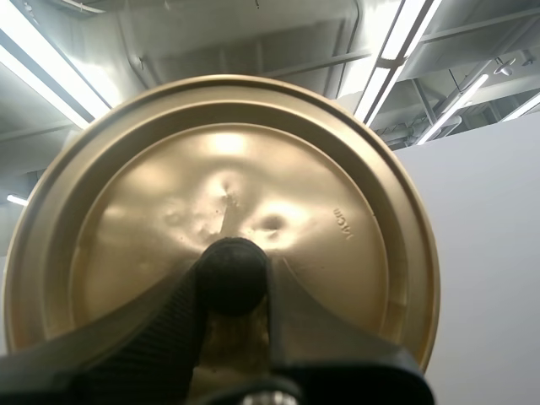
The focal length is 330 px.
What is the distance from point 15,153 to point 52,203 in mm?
3466

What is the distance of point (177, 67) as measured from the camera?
221.1 cm

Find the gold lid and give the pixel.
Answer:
(253, 186)

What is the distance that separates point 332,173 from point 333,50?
2.487 metres

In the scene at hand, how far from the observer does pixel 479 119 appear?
3571mm

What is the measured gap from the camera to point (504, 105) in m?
3.395

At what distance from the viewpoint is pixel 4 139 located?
2636 mm

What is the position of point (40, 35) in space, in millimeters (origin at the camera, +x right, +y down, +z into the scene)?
(-1113, -787, 1534)

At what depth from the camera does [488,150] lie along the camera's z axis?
479 millimetres

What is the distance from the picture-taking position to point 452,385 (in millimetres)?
402

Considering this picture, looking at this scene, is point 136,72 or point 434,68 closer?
point 136,72

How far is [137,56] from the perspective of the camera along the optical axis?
2.079 m

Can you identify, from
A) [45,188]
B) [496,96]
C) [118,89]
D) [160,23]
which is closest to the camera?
[45,188]

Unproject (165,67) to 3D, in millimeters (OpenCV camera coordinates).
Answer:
(-739, -903, 2186)

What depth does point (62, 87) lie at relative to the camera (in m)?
1.811

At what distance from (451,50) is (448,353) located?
9.022 ft

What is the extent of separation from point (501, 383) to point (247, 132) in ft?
1.521

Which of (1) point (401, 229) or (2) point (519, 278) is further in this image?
(2) point (519, 278)
